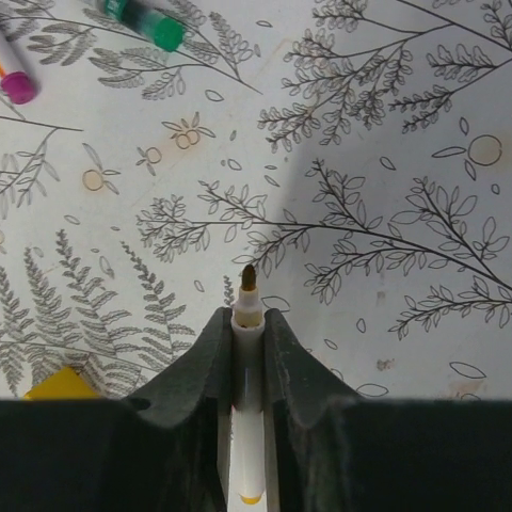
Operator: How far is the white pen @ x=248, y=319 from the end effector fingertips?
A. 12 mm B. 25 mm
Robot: B
